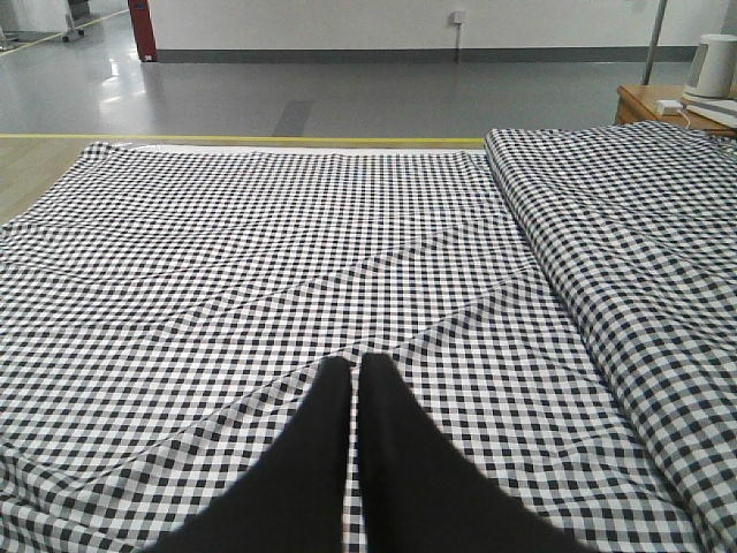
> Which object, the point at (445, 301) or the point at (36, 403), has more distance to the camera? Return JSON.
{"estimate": "point at (445, 301)"}
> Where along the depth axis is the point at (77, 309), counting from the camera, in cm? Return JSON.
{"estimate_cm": 90.1}
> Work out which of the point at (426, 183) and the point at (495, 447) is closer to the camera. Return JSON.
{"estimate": "point at (495, 447)"}
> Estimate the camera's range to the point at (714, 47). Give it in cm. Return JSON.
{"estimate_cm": 172.7}
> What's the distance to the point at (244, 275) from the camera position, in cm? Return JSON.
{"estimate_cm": 97.4}
